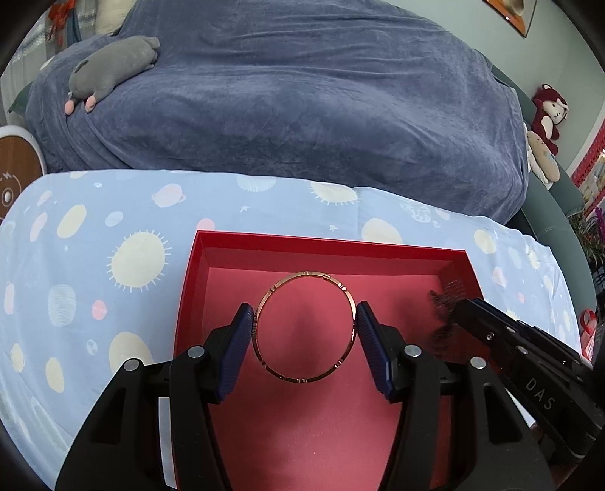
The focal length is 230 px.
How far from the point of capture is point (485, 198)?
0.74m

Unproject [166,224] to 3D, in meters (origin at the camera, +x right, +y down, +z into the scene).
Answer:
(-0.136, -0.021, 0.203)

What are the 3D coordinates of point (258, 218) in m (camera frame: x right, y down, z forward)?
(-0.044, -0.027, 0.229)

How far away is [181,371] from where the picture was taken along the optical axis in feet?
0.20

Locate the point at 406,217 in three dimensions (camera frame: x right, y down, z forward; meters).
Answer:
(0.132, -0.035, 0.274)

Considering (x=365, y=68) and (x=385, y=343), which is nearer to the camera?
(x=385, y=343)

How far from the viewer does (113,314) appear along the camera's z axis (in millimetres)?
142

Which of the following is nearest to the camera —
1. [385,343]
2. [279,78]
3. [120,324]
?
[385,343]

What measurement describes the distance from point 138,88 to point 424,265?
0.90 m

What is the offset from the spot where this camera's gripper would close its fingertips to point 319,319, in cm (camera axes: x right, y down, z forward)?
(1.3, 2.4, 4.7)

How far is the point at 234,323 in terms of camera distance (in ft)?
0.32

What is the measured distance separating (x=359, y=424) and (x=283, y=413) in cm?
5.9

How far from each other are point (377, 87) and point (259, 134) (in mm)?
545

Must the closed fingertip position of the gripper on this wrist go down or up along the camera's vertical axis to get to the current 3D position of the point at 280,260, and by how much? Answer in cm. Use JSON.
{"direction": "up", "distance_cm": 2.3}

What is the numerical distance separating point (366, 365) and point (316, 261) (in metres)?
0.10

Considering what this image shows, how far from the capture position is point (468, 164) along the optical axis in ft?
2.15

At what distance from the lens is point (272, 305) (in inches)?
6.97

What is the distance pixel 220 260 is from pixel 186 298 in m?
0.05

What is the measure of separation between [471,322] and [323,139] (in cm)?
59.6

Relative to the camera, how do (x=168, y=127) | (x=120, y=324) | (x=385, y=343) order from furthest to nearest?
(x=168, y=127), (x=120, y=324), (x=385, y=343)

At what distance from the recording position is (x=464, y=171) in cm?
66.8

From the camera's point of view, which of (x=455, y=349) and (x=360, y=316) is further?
(x=455, y=349)

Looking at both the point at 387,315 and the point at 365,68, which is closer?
the point at 387,315

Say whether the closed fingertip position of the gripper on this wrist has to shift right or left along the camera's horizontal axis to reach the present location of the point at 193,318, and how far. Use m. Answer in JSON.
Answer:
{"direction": "left", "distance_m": 0.072}

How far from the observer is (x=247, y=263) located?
0.18 metres

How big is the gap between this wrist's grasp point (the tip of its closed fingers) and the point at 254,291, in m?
0.06

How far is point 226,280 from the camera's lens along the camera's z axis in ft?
0.59
